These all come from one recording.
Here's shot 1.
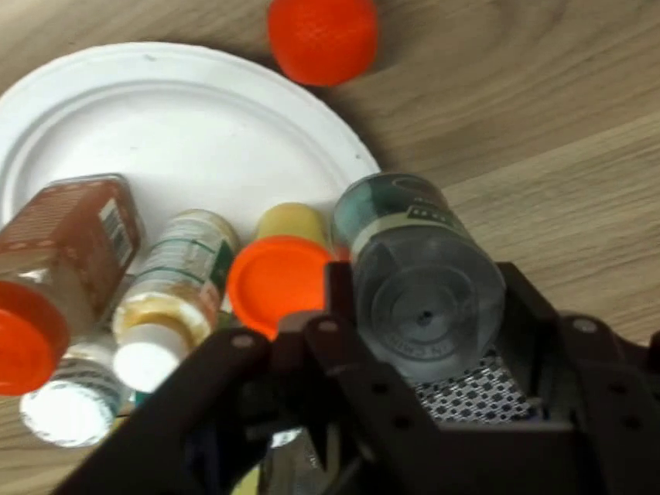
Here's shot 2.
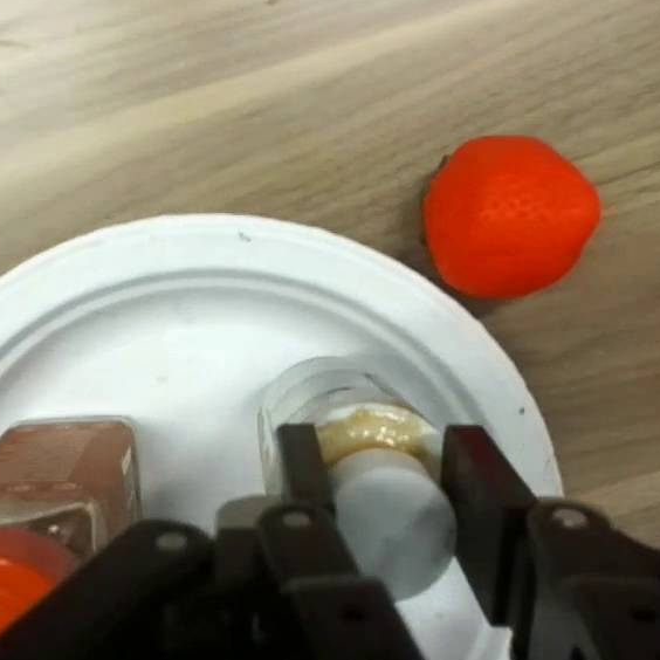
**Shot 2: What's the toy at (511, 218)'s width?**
Approximately 44 mm.

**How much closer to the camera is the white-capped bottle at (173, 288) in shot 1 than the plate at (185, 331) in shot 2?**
36 mm.

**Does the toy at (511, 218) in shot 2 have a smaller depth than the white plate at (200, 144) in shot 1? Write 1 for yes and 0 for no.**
1

